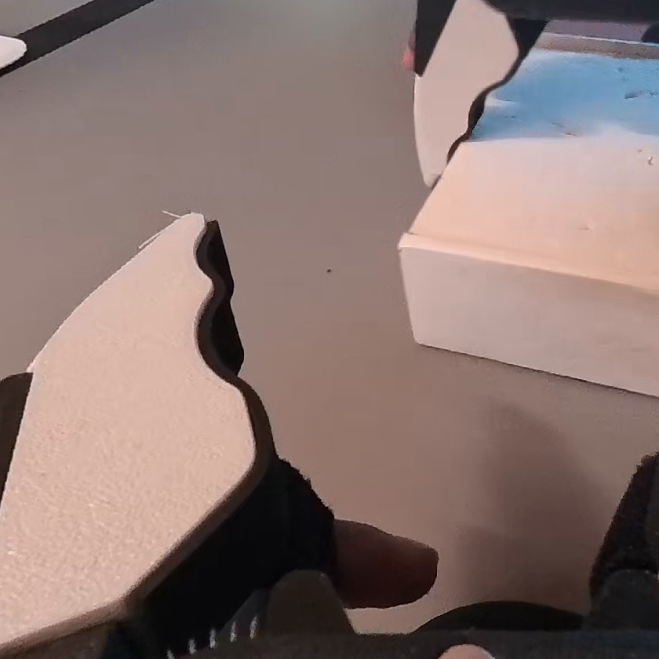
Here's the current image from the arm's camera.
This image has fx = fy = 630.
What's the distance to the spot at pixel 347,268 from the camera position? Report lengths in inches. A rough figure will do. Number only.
11

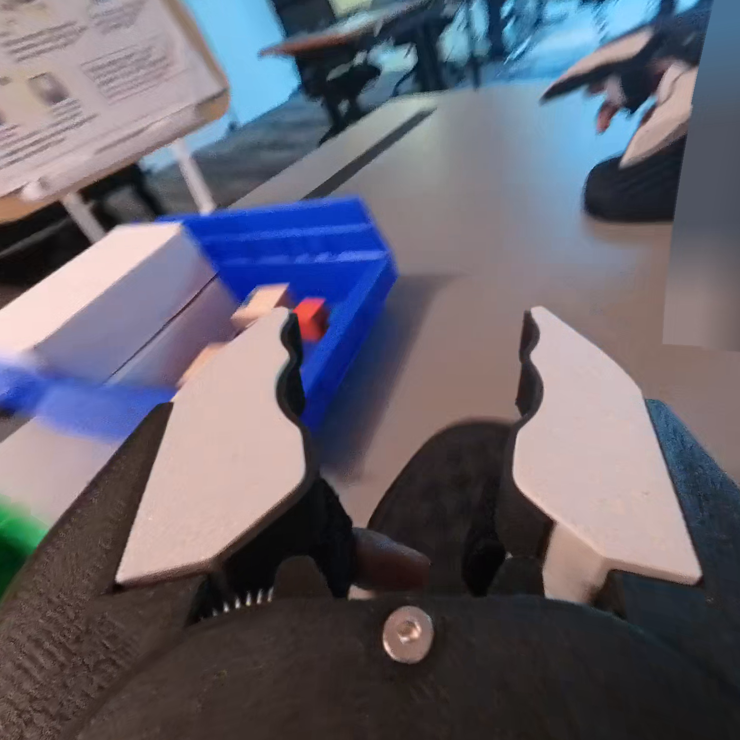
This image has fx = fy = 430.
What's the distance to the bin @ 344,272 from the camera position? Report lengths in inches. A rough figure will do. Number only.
15

